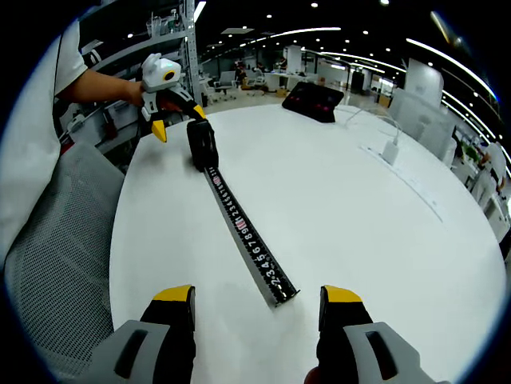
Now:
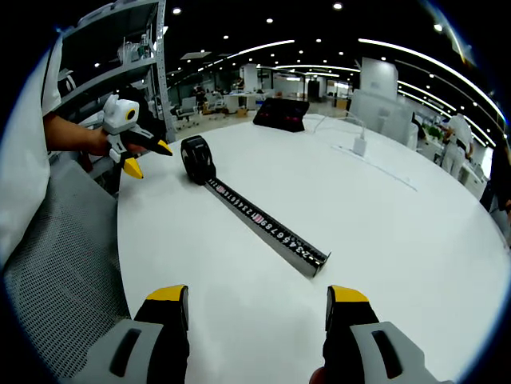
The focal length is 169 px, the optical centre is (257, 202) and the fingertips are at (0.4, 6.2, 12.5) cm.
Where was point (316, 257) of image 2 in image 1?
[285, 287]
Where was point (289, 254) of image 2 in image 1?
[258, 274]
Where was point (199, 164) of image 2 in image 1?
[201, 150]
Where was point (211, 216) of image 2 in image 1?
[198, 209]
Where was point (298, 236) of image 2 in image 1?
[273, 257]
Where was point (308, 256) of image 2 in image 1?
[277, 284]
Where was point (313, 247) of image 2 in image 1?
[285, 275]
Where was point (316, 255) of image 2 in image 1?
[285, 285]
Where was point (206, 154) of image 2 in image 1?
[208, 140]
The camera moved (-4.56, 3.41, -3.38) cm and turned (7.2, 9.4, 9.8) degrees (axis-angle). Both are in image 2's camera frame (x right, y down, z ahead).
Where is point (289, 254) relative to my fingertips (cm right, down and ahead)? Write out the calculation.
Same point in image 1: (258, 274)
Lens distortion: small
Corrected for the turn = (258, 274) rotated by (-7.2, -9.4, -9.8) degrees = (244, 302)
Shift in y = 302 - 254 = 48 px
Pixels from centre = 302 - 202 = 100 px
Depth = (focal length · move down - pixels from centre · move ahead) / shift = (169 · 3.41 - 100 · (-3.38)) / 48 = (576.29 - (-338)) / 48 = 914.29 / 48 = 19.0 cm
Right of the camera ≈ 3.7 cm
Down from the camera ≈ 6.0 cm
From the fingertips = (right, down, depth) - fingertips = (3.7, 6.0, 19.0) - (0.4, 6.2, 12.5) = (3.3, -0.2, 6.5) cm
Between the fingers? no
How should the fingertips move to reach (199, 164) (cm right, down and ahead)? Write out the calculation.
Same point in image 1: (201, 150)
Lens distortion: small
Corrected for the turn = (201, 150) rotated by (-7.2, -9.4, -9.8) degrees = (163, 183)
Shift in x = 163 - 199 = -36 px
Pixels from centre = 163 - 257 = -94 px
Depth = (focal length · move right - pixels from centre · move ahead) / shift = (169 · (-4.56) - (-94) · (-3.38)) / (-36) = (-770.64 - 317.72) / (-36) = -1088.36 / (-36) = 30.2 cm
Right of the camera ≈ -11.1 cm
Down from the camera ≈ -7.3 cm
From the fingertips = (right, down, depth) - fingertips = (-11.1, -7.3, 30.2) - (0.4, 6.2, 12.5) = (-11.5, -13.5, 17.7) cm
Between the fingers? no
